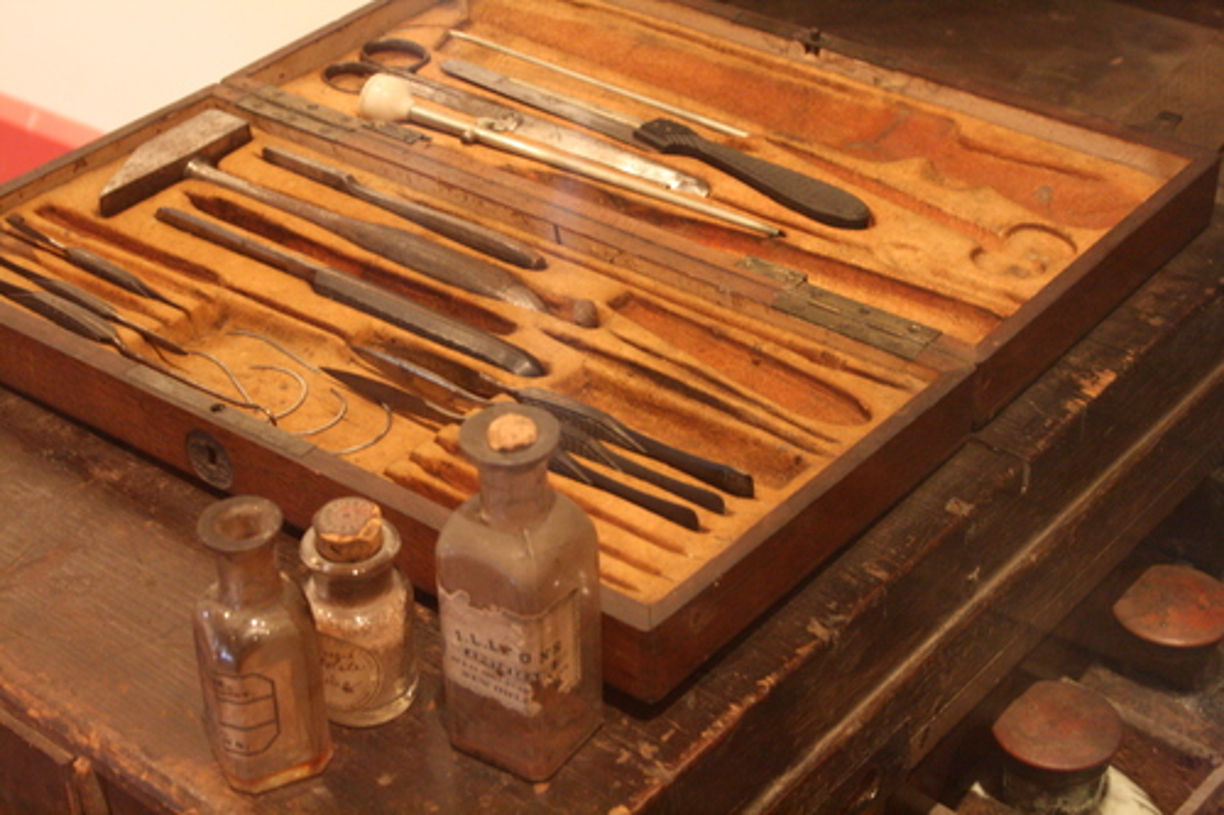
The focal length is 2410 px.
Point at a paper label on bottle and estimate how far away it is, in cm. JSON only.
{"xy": [510, 649], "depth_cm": 86.5}
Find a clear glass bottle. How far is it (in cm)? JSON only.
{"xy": [520, 600], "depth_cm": 85.1}
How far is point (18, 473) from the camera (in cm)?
102.9
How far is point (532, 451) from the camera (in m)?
0.84
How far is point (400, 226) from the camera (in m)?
1.14
